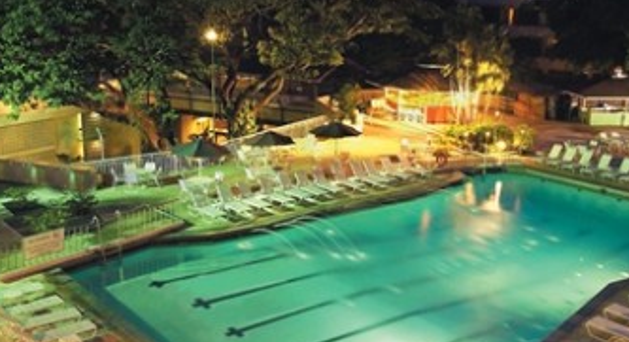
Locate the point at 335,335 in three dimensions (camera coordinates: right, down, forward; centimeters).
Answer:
(39, 297, 1448)

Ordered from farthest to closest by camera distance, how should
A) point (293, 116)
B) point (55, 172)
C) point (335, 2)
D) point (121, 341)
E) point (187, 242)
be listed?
point (293, 116) > point (335, 2) > point (55, 172) > point (187, 242) > point (121, 341)

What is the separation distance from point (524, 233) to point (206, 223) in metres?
8.02

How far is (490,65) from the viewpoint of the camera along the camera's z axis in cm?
3241

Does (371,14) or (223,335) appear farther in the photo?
(371,14)

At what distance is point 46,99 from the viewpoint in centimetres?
2377

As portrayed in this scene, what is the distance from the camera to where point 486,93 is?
34.6 m

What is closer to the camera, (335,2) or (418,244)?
(418,244)

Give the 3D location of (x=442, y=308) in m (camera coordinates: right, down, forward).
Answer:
(2.55, 2.73, 15.60)

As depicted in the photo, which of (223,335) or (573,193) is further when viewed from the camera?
(573,193)

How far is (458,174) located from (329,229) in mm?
6262

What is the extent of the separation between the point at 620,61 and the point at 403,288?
2270 centimetres

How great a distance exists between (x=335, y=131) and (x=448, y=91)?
10.7 m

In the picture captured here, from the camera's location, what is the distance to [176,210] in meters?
20.4

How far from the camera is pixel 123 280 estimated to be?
1683cm

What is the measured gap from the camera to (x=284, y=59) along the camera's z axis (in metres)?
27.8

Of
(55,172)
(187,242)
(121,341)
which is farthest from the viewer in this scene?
(55,172)

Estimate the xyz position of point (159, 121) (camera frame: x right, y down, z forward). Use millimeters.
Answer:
(-5273, -1695, 28178)

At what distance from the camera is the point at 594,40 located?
116 feet

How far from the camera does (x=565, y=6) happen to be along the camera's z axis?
37371 mm

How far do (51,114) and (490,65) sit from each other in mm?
17929

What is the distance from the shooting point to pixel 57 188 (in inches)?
907

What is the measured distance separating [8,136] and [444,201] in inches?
710
